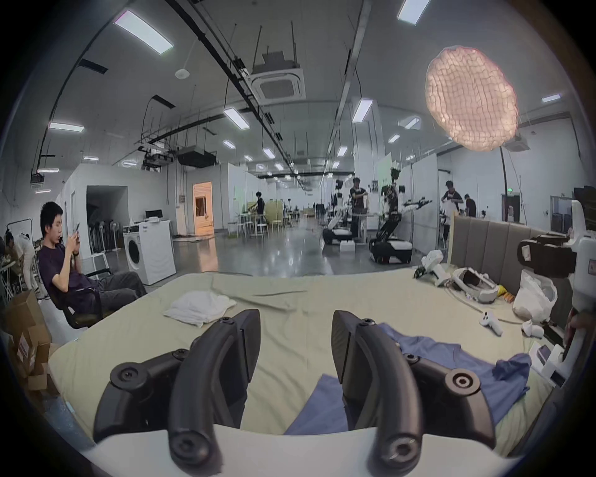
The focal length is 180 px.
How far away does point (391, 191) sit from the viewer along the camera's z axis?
97.91 inches

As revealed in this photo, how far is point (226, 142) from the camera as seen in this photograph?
6.372 meters

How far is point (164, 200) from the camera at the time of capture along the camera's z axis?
5912 mm

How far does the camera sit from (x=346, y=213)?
160.06 inches

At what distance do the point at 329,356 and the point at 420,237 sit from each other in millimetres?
3389

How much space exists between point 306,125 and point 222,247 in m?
5.753

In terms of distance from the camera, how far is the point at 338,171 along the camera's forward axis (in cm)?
715.5

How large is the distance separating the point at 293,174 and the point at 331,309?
715.6 centimetres

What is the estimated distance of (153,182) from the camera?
17.375 ft

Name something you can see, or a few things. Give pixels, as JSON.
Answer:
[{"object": "person", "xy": [70, 257]}, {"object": "blue shirt", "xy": [451, 364]}]

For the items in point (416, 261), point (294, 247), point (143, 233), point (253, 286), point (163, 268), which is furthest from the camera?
point (294, 247)

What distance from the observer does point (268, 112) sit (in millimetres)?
5701

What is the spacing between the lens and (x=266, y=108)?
545.0 cm

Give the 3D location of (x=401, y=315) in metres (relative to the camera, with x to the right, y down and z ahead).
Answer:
(0.394, 0.295, 0.560)

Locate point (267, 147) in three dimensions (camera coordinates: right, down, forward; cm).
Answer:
(-136.2, -395.5, 691.2)

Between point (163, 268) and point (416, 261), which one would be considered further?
point (416, 261)

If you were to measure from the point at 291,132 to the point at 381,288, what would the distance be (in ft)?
25.401

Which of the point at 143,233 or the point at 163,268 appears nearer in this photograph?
the point at 143,233
